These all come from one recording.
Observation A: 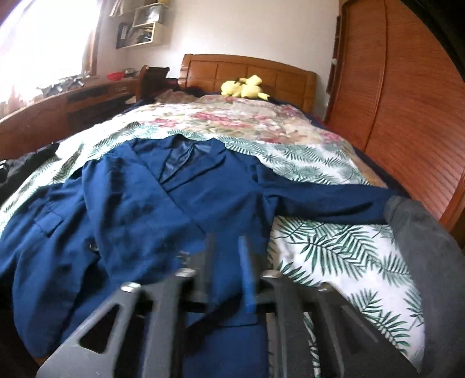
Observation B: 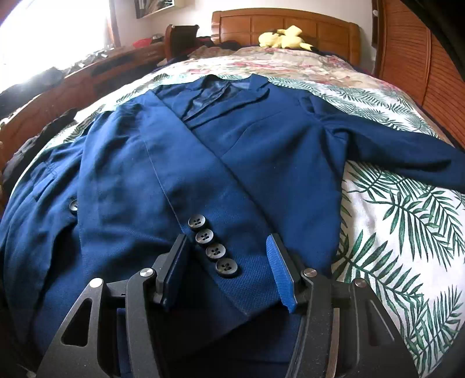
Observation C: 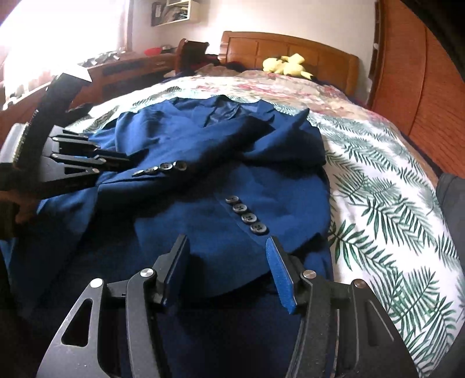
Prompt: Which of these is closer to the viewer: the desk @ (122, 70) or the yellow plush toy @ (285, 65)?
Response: the desk

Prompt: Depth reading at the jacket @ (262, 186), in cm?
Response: 20 centimeters

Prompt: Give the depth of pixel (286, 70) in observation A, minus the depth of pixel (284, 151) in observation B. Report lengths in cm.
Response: 129 centimeters

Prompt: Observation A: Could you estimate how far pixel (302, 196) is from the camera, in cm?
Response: 33 centimeters

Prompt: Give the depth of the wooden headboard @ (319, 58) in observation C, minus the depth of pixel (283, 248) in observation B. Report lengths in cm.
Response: 110 centimeters

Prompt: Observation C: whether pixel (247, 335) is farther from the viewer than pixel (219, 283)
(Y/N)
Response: N

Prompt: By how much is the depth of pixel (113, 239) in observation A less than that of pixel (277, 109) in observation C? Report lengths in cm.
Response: 33 centimeters

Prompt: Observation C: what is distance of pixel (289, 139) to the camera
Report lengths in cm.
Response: 22 centimeters

